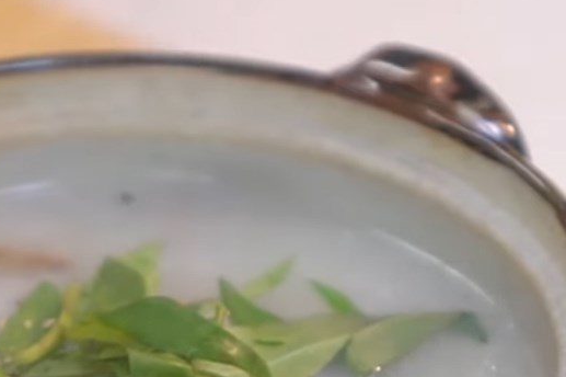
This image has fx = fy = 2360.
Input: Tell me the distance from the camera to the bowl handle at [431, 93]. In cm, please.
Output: Roughly 49.2 cm.
